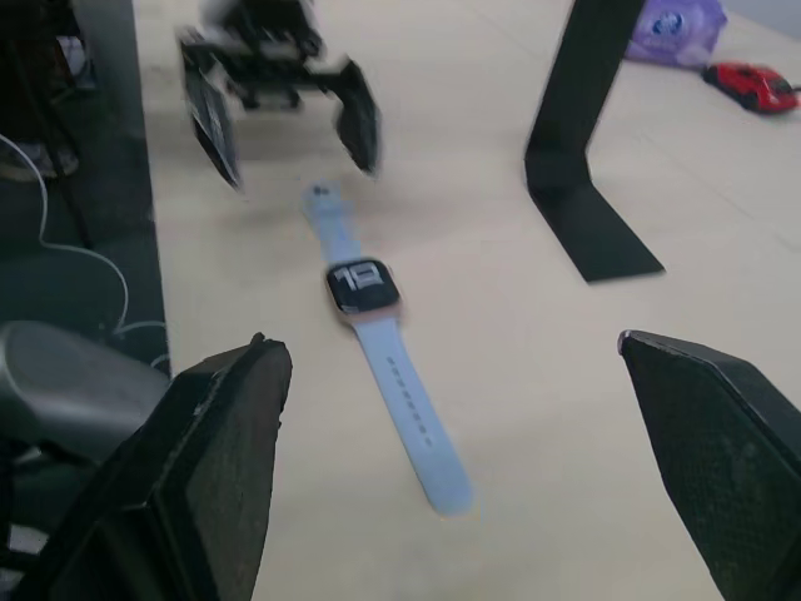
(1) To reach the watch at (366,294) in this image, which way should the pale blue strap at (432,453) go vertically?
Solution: up
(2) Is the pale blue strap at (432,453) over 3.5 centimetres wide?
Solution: no
